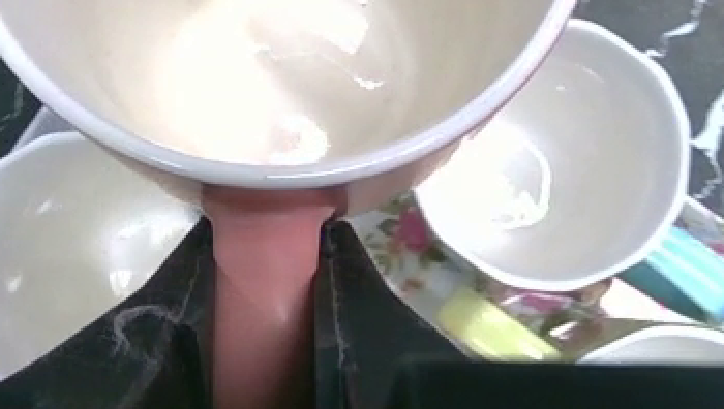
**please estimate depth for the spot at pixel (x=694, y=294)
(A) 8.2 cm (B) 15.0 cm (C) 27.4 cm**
(C) 27.4 cm

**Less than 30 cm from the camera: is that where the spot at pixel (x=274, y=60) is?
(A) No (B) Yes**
(B) Yes

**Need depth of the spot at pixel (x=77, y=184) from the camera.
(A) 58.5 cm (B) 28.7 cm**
(B) 28.7 cm

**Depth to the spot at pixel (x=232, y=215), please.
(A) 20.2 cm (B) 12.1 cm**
(B) 12.1 cm

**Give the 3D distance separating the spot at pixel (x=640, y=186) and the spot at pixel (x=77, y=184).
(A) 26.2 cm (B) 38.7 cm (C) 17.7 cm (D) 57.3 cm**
(C) 17.7 cm

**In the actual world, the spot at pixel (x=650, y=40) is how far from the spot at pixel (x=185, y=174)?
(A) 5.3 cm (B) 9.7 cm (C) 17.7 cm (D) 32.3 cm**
(D) 32.3 cm

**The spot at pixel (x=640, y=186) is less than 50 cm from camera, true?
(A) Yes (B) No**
(A) Yes

